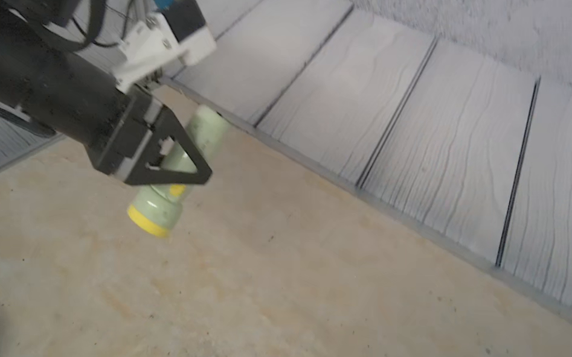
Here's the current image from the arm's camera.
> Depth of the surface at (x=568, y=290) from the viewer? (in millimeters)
525 mm
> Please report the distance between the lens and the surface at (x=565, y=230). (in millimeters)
508 mm
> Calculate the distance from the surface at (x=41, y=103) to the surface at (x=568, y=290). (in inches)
24.1 in
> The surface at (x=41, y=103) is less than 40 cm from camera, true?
yes
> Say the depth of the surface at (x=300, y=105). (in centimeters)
68.1 cm
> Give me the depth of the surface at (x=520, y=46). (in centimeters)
48.1 cm
